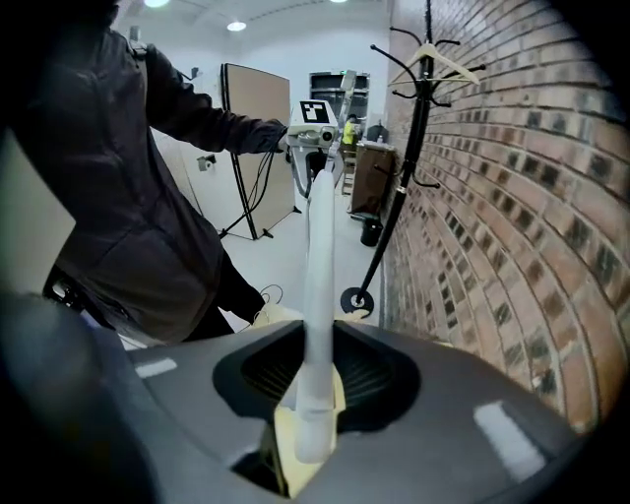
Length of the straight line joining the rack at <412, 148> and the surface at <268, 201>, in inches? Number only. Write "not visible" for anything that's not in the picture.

64.0

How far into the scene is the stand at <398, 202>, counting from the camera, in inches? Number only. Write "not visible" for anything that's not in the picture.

23.4

